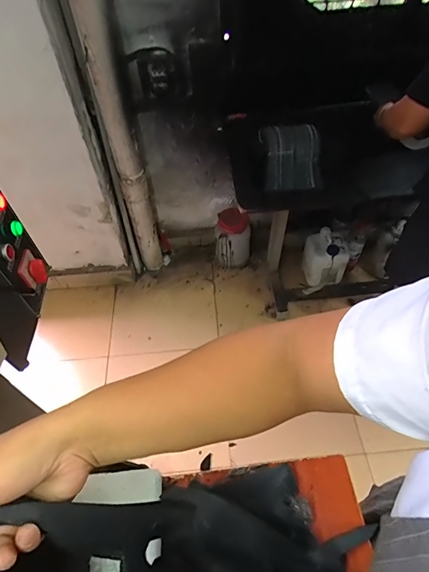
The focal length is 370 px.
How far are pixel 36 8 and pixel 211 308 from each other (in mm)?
1259

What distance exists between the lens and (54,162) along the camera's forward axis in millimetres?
1330

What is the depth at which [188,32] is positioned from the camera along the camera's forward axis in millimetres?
1098

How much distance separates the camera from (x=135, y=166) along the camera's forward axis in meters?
1.41

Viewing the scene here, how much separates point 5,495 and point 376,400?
0.27 metres

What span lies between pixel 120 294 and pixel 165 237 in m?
0.37

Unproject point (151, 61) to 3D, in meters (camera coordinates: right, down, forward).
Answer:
(-0.200, -0.713, 1.175)

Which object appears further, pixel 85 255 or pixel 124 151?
pixel 85 255

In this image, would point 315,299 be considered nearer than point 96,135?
No

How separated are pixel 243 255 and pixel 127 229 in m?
0.58

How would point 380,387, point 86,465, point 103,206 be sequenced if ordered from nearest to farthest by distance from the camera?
point 380,387 < point 86,465 < point 103,206

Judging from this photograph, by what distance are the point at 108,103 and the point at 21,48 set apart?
269 millimetres

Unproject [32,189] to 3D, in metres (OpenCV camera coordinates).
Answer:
(-0.697, -0.371, 1.414)

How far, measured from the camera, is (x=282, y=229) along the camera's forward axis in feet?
5.00

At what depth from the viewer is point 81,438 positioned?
0.970 feet

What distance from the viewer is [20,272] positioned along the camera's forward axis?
68.4 centimetres

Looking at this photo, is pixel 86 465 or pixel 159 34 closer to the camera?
pixel 86 465

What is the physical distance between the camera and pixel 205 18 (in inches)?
41.41

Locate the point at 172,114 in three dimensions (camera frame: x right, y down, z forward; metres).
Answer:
(-0.154, -0.625, 1.343)

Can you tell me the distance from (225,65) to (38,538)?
130.4 centimetres

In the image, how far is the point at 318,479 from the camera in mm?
420

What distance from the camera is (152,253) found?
1850 millimetres

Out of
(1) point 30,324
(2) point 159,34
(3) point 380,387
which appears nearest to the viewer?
(3) point 380,387
